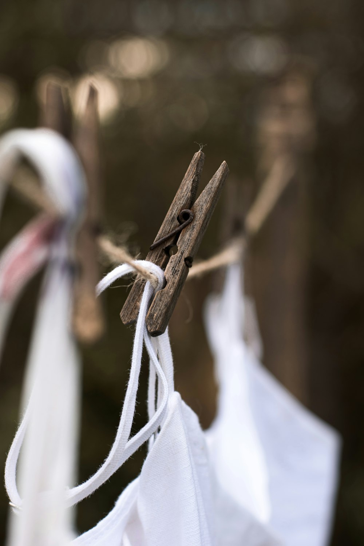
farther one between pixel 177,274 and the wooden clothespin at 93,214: wooden clothespin at 93,214
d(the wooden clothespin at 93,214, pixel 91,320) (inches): 2
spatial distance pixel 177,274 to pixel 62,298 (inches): 1
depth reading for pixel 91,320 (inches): 8
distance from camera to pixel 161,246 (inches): 7
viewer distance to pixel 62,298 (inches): 7
